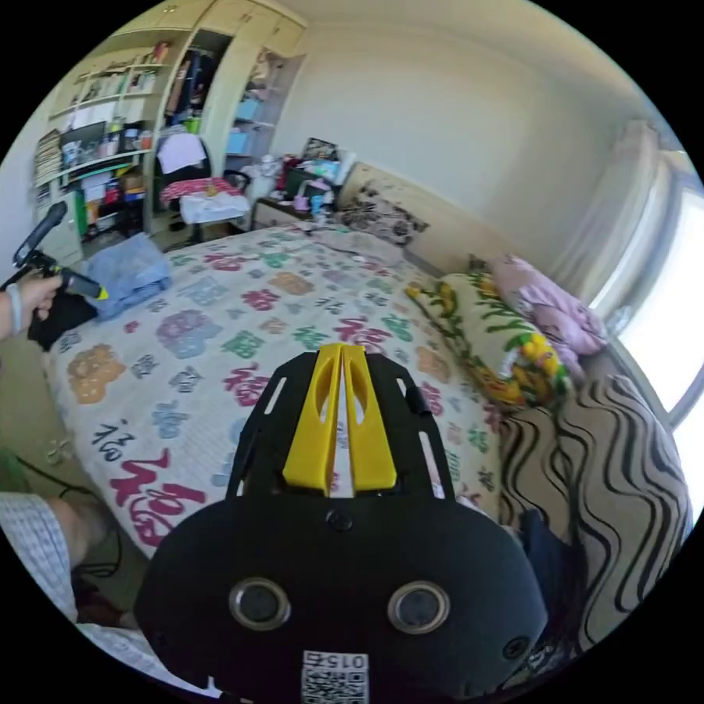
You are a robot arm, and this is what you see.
proximity winner the spot at (371, 293) vs the spot at (398, 201):
The spot at (371, 293)
the spot at (418, 366) camera distance:
0.691 m
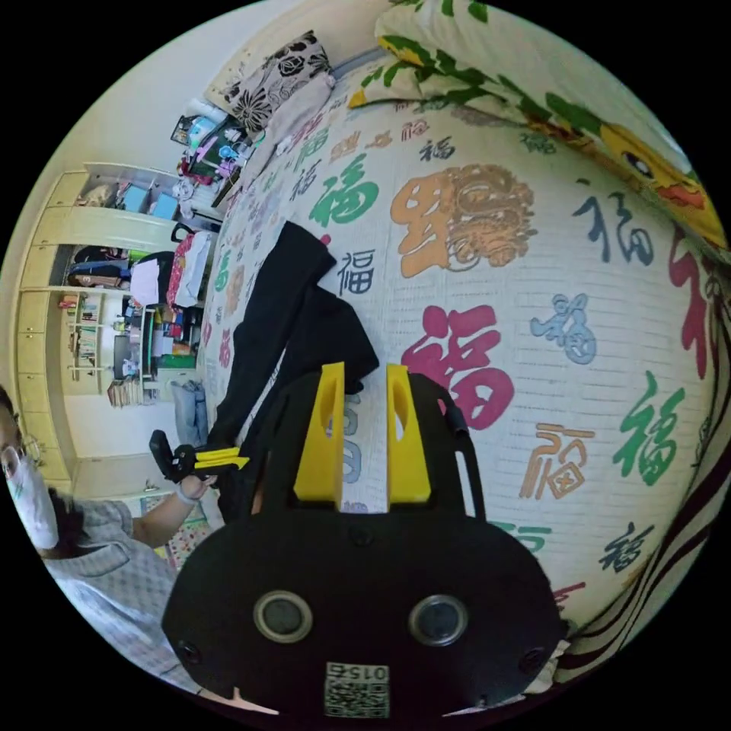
proximity winner the spot at (212, 513) vs the spot at (478, 286):
The spot at (478, 286)
the spot at (255, 234) camera distance:
0.447 m
